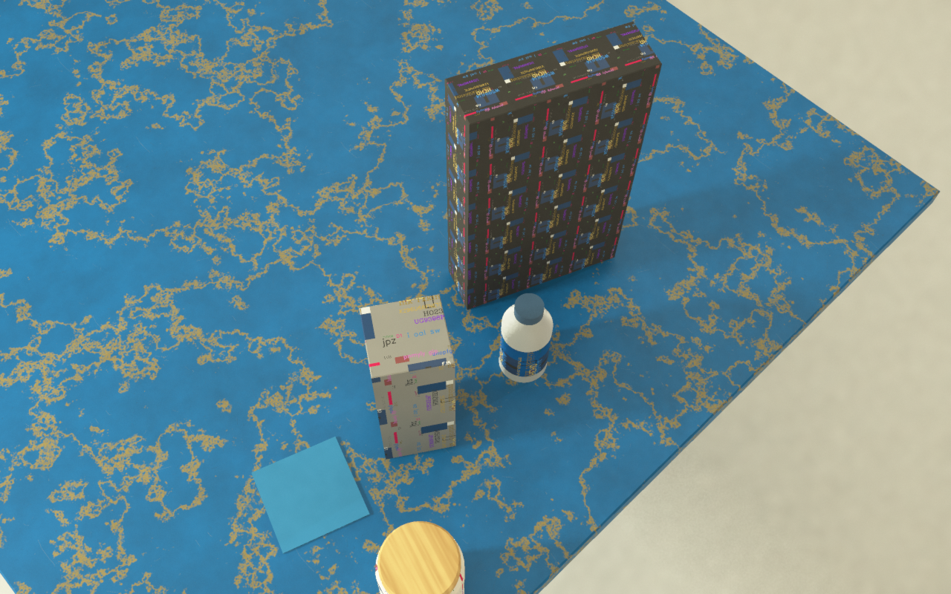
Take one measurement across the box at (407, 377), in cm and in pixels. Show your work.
Real span ≈ 7.4 cm
Edges: (372, 383), (454, 369)
Apparent span = sqrt((454 - 372)^2 + (383 - 369)^2) = 83 px
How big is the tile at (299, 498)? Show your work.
Real span ≈ 9.2 cm
Edges: (267, 513), (352, 476)
Apparent span = sqrt((352 - 267)^2 + (513 - 476)^2) = 93 px
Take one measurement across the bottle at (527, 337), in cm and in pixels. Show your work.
Real span ≈ 5.1 cm
Edges: (501, 335), (550, 339)
Apparent span = sqrt((550 - 501)^2 + (339 - 335)^2) = 49 px
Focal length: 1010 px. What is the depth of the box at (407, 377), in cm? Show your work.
Distance from the camera = focal length * real span / apparent span = 1010 * 7.4 / 83 = 90.0 cm
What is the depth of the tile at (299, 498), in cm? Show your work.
Distance from the camera = focal length * real span / apparent span = 1010 * 9.2 / 93 = 99.9 cm
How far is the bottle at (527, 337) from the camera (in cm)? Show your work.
Distance from the camera = focal length * real span / apparent span = 1010 * 5.1 / 49 = 105.1 cm
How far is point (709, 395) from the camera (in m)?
1.104
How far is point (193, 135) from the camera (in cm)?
127.5
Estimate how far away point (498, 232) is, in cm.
103.9
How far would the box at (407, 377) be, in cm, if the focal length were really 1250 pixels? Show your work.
Distance from the camera = focal length * real span / apparent span = 1250 * 7.4 / 83 = 111.4 cm
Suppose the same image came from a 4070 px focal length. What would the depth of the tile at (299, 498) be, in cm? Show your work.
Distance from the camera = focal length * real span / apparent span = 4070 * 9.2 / 93 = 402.6 cm
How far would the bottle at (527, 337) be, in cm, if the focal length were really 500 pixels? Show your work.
Distance from the camera = focal length * real span / apparent span = 500 * 5.1 / 49 = 52.0 cm
